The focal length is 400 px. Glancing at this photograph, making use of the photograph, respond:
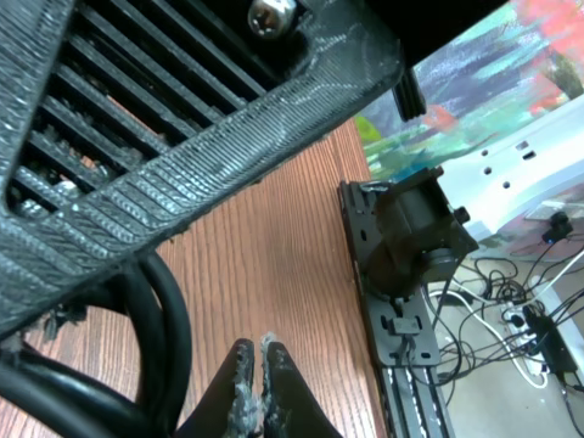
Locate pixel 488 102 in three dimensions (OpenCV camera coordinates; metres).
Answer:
(0.473, -0.281, 0.985)

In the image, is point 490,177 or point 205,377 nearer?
point 490,177

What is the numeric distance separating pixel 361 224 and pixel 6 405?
41.3cm

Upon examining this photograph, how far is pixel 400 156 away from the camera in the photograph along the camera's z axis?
1148 millimetres

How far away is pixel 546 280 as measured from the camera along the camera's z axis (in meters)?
1.618

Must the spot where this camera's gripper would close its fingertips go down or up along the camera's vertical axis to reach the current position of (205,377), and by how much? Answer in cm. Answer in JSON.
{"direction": "down", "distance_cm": 12.1}

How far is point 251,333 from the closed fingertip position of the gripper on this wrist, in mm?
334

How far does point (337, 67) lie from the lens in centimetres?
6.5

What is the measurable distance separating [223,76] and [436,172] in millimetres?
324

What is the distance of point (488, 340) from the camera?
147.8cm

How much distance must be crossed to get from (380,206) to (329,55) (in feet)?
1.058

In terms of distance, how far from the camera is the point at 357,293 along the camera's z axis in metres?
0.472

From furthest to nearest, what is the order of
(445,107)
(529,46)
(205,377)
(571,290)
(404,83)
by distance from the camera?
(571,290)
(445,107)
(529,46)
(205,377)
(404,83)

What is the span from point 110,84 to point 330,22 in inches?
1.42

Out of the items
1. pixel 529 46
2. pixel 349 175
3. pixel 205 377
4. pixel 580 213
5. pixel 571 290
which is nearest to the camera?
pixel 205 377

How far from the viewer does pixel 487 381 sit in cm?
137.8

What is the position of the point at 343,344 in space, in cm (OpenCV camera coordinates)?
(5.5, 13.6, 43.2)

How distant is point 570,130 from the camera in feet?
0.998

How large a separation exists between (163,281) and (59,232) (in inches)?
0.82

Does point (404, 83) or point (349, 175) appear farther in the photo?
point (349, 175)

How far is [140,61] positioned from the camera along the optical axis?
57 millimetres

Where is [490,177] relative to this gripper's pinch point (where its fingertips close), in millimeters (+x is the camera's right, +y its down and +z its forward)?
(166, -67, 232)

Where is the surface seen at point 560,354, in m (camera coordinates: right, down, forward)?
(0.978, 0.497, 1.503)

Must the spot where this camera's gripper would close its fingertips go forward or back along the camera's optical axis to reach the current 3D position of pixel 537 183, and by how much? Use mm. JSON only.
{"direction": "forward", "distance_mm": 215}

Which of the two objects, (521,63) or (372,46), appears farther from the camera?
(521,63)

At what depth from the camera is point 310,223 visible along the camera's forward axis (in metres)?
0.519

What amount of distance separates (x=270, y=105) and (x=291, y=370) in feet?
0.160
